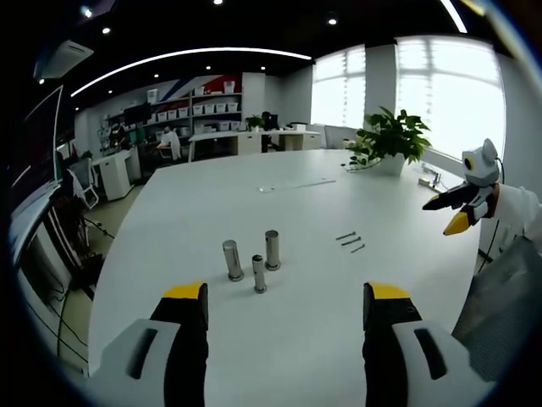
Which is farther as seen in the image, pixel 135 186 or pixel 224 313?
pixel 135 186

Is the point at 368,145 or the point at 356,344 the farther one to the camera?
the point at 368,145

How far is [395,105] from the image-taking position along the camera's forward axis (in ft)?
6.37

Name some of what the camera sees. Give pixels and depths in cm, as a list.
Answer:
- metal pins (258,274): 21.8 cm
- cotter pins (348,242): 33.4 cm
- potted plant (390,140): 72.2 cm

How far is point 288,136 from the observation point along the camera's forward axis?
3.53 meters

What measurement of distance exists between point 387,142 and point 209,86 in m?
5.36

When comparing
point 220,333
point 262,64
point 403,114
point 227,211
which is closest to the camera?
point 220,333

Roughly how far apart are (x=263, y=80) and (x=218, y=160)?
16.076ft

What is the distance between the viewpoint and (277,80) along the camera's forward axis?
4.57 metres

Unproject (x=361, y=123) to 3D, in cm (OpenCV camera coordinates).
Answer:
(140.5, -149.7, 273.4)

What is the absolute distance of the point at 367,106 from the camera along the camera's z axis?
2392mm

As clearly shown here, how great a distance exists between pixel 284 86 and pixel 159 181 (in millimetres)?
5401

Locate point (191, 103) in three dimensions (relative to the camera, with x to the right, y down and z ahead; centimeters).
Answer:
(-247.8, -281.8, 383.9)

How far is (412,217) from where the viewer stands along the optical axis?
16.78 inches

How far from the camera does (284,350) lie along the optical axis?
15.6 centimetres

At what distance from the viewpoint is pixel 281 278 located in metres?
0.26

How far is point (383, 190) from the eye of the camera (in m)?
0.60

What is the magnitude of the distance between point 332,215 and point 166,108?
546.0 cm
